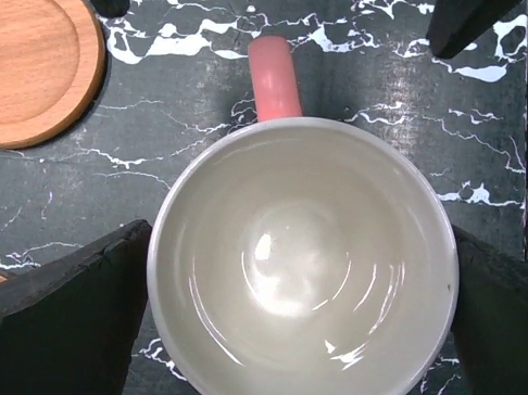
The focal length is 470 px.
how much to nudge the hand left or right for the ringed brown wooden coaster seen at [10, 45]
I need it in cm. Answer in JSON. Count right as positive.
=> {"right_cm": -13.9}
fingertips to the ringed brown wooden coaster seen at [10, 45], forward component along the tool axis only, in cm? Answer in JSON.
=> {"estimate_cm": 11.2}
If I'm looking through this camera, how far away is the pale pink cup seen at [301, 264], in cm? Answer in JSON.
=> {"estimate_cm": 13.9}
